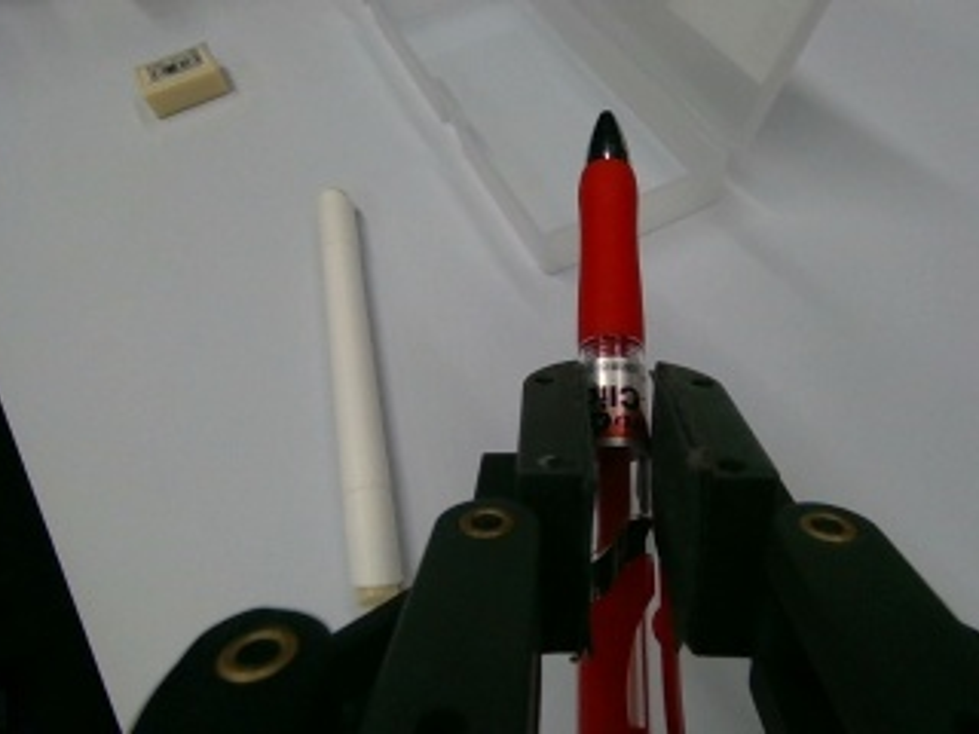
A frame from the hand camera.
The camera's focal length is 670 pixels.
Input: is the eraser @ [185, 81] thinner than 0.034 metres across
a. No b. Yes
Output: b.
